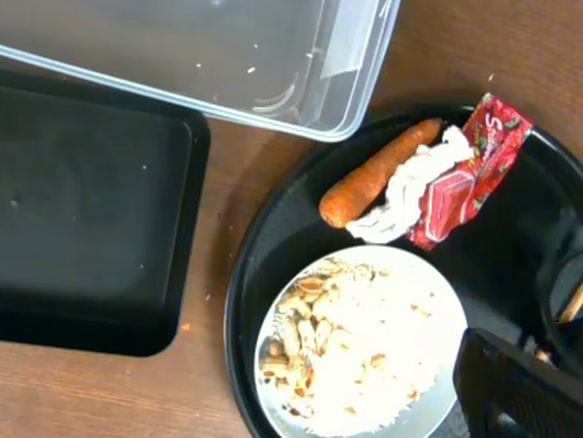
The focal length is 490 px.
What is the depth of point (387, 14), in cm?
28.8
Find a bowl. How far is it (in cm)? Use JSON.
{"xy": [420, 417], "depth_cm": 42.4}
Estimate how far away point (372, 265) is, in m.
0.406
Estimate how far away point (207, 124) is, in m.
0.377
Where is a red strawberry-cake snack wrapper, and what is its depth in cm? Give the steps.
Pixel: (497, 129)
Edge pixels: (427, 248), (511, 106)
Apparent size = sqrt((511 - 427)**2 + (248 - 106)**2) = 165 px
Actual size ~ 13.6 cm
Distance from the camera = focal length * actual size / apparent size = 490 * 13.6 / 165 = 40.4 cm
